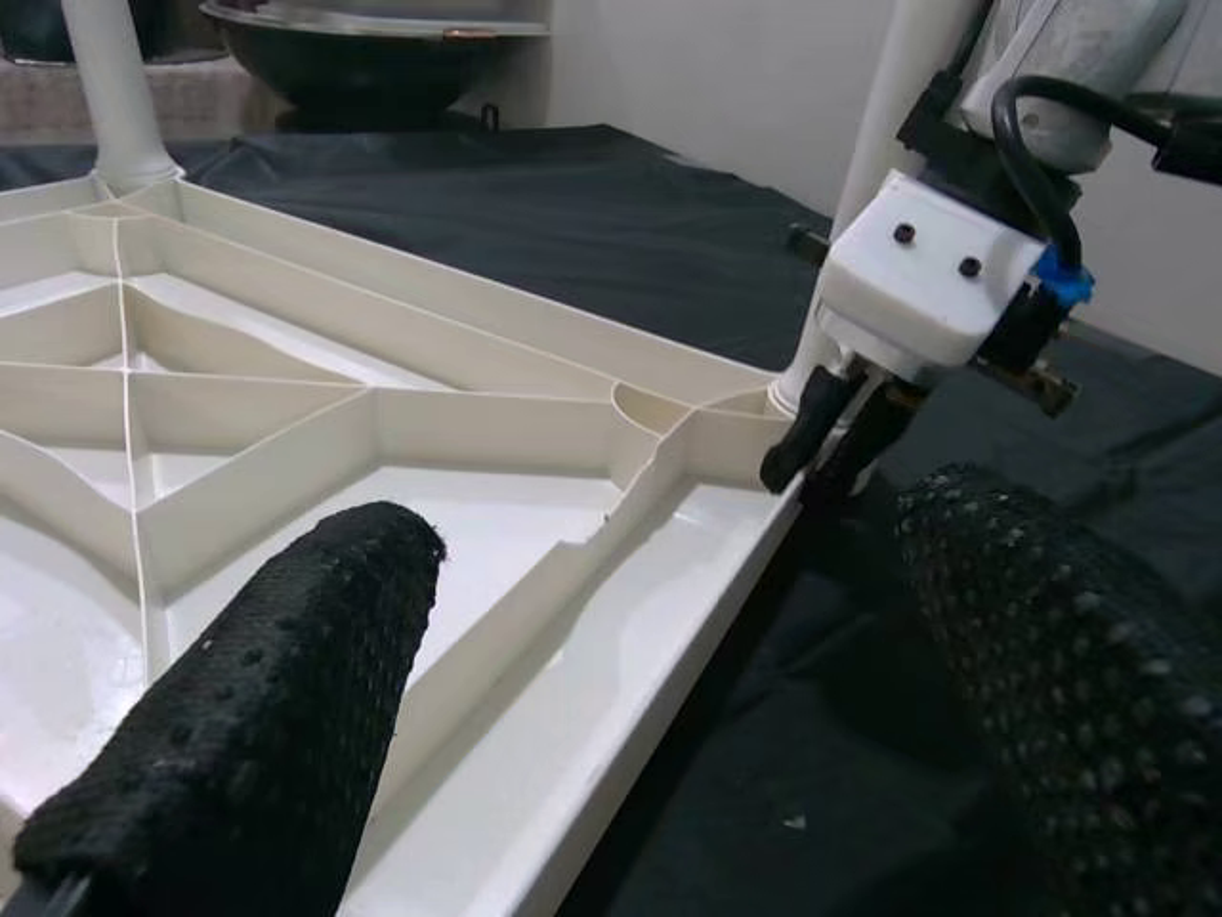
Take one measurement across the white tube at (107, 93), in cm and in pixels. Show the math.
Actual size ≈ 3.9 cm
Endpoints: (86, 100), (146, 81)
Size in pixels = √((146 − 86)² + (100 − 81)²) = 63 px
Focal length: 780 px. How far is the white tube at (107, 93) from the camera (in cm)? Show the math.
Distance from the camera = focal length × actual size ÷ size in pixels = 780 × 3.9 ÷ 63 = 48.3 cm
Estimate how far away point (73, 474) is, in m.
0.246
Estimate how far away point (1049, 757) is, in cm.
7.1
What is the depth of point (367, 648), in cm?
7.6
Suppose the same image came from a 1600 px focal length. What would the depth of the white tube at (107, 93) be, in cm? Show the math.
Distance from the camera = focal length × actual size ÷ size in pixels = 1600 × 3.9 ÷ 63 = 99.0 cm
